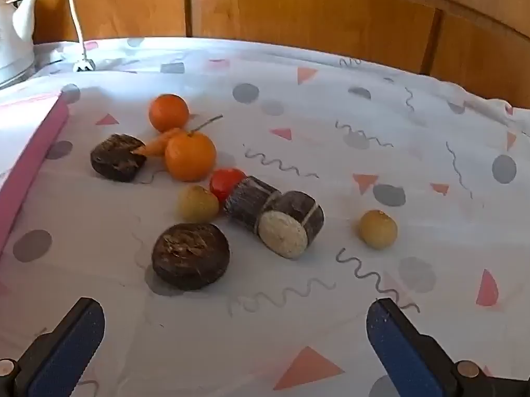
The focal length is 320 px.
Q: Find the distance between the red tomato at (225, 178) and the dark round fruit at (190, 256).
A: 7 centimeters
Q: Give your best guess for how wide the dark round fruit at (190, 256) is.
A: 4 centimeters
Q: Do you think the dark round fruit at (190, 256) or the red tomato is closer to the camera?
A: the dark round fruit
